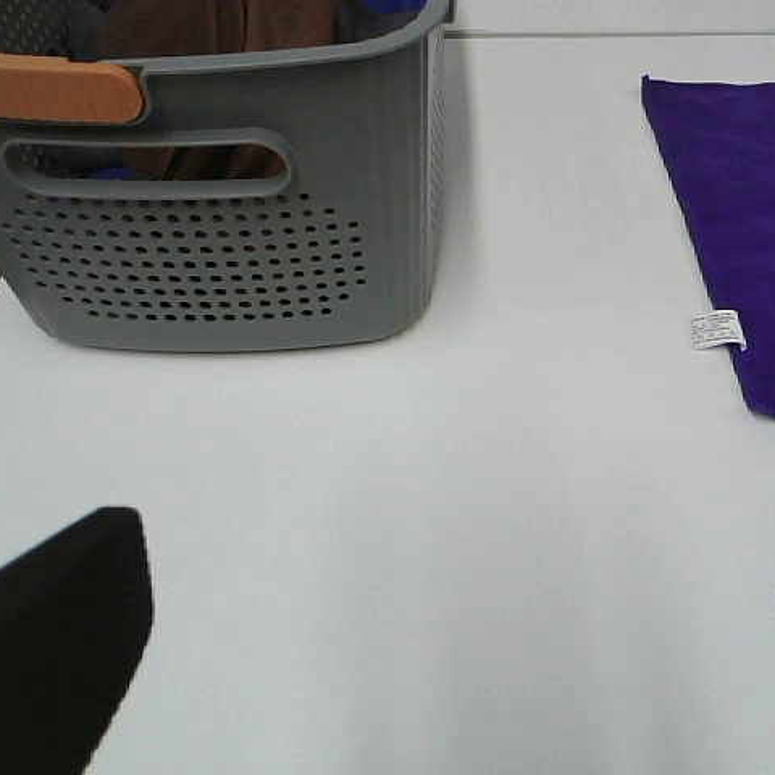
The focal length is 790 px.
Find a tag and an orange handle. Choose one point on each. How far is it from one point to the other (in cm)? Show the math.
Tag: pixel (716, 331), depth ≈ 46.8 cm
Orange handle: pixel (44, 84), depth ≈ 29.8 cm
Offset in the image plane ≈ 31.4 cm
Depth offset = 46.8 - 29.8 = 17.0 cm
Total distance = √(offset in the image plane² + depth offset²) = √(31.4² + 17.0²) = 35.7 cm
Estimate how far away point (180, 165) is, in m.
0.374
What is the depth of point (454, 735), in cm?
32.9
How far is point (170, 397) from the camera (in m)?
0.433
